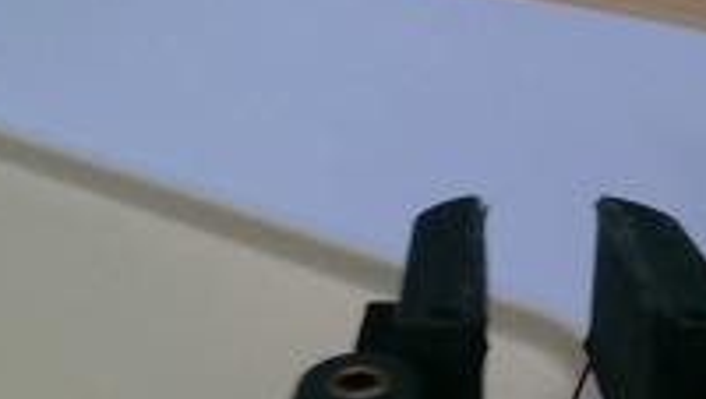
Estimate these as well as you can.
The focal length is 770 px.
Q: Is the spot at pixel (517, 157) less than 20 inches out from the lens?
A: Yep.
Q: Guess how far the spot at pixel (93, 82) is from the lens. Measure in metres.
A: ~0.415 metres.
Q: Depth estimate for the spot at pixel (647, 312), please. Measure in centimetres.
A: ~7.6 centimetres.
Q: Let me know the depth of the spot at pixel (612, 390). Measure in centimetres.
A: ~8.8 centimetres.
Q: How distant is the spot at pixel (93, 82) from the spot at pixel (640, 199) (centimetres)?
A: ~27.8 centimetres.
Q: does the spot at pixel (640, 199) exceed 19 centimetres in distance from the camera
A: Yep.
